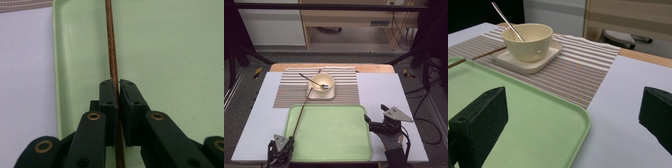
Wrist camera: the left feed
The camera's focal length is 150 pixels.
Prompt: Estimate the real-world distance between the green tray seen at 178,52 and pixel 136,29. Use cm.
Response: Around 5.2 centimeters, point to point.

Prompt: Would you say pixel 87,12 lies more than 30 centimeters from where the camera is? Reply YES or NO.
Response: NO.

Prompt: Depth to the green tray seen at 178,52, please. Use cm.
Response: The camera is 15.4 centimeters from the green tray seen at 178,52.

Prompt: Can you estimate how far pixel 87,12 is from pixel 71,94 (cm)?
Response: My estimate is 11.8 centimeters.

